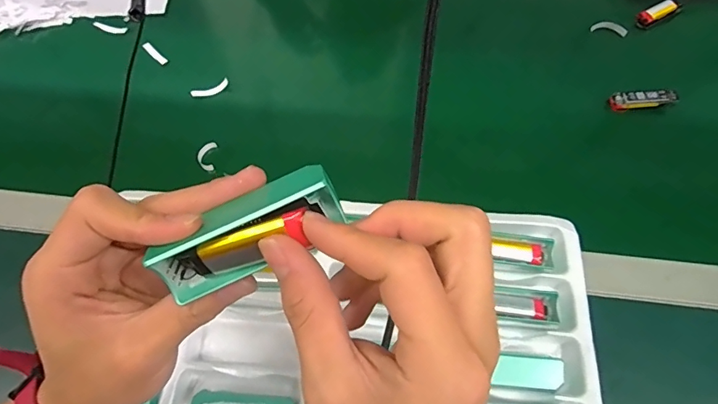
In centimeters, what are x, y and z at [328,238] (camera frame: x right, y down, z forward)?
(-1.1, 1.3, 16.8)

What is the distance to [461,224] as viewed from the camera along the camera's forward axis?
171 millimetres

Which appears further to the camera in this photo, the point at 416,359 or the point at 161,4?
the point at 161,4

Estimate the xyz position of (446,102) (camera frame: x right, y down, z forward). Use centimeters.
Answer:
(13.6, -15.6, 71.6)

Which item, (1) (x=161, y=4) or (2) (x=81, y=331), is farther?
(1) (x=161, y=4)

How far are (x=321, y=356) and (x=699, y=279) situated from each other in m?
0.411

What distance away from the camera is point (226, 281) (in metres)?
0.196

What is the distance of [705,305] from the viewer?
1.353 ft

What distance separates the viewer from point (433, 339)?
15.0 cm

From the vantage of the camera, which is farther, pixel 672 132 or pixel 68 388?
pixel 672 132

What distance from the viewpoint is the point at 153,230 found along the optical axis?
0.182 meters

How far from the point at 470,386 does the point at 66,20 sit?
0.684m

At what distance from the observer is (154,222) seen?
183 mm

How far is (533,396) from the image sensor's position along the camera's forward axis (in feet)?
1.231

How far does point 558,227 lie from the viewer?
0.431 metres

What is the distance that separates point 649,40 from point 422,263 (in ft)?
1.927

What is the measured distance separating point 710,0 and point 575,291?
18.29 inches

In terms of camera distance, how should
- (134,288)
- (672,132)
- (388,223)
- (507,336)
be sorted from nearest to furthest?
(388,223) → (134,288) → (507,336) → (672,132)

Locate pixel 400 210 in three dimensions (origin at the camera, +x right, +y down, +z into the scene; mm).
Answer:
(16, 3, 178)

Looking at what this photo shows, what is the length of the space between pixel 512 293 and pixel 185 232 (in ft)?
1.025

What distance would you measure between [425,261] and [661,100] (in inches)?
18.93

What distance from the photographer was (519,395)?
1.244ft

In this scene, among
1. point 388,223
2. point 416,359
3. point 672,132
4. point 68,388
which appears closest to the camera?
point 416,359
